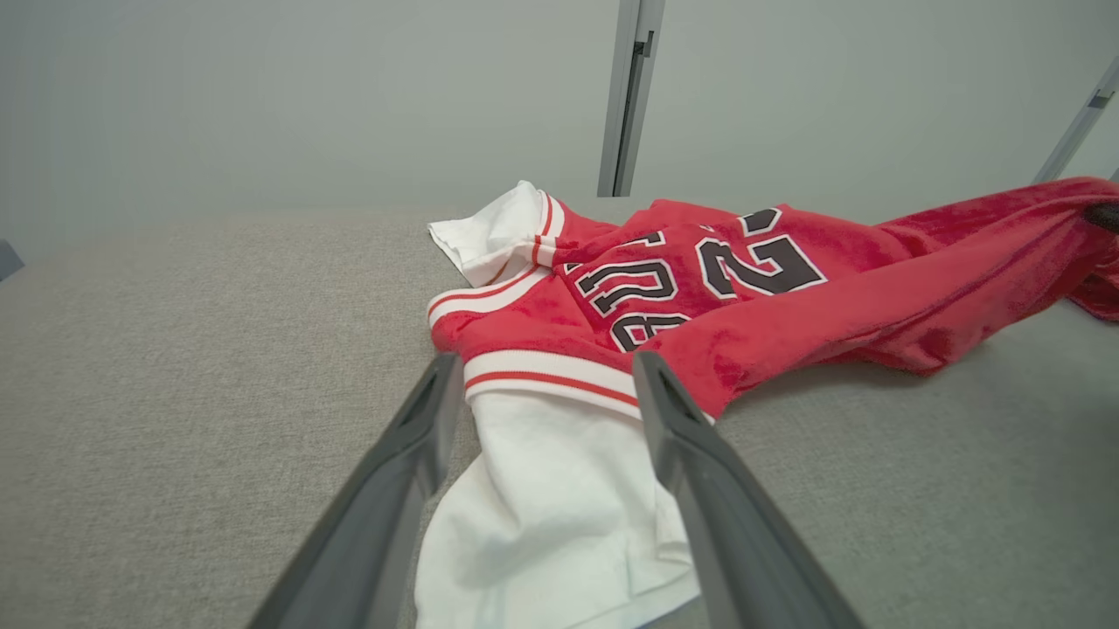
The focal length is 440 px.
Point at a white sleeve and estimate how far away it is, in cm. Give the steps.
Position in the image: (479, 238)
Opposite edges: (450, 259), (542, 216)
Size in the image = sqrt((542 - 450)^2 + (259 - 216)^2) = 102 px
True size ≈ 7.5 cm
Depth = focal length * true size / size in the image = 440 * 7.5 / 102 = 32.4 cm
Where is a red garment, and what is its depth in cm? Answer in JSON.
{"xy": [930, 295], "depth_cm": 21.6}
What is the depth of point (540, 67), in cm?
62.2
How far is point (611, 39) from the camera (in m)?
0.620
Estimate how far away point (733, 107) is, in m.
0.721
